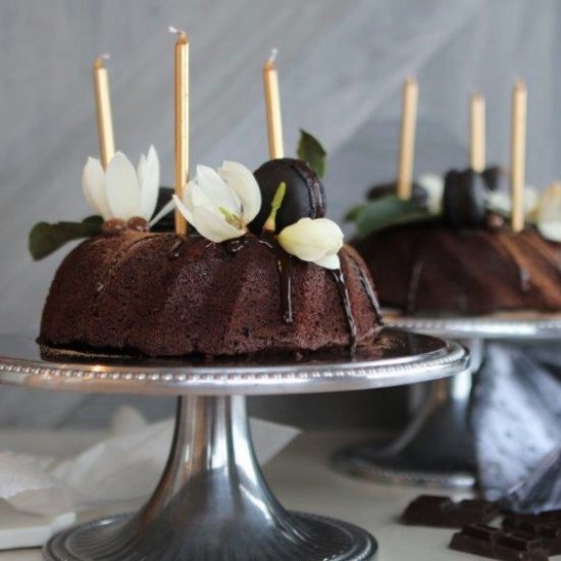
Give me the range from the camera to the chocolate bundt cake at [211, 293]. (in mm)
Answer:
Maybe 1150 millimetres.
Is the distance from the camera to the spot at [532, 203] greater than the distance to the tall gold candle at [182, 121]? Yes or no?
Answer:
yes
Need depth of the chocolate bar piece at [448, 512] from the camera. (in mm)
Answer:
1351 millimetres or so.
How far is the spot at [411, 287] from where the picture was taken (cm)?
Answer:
It's 149.3 centimetres away.
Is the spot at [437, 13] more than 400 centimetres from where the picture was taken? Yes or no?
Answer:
no
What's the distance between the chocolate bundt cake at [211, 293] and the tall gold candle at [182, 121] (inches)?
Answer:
Around 5.1 inches.
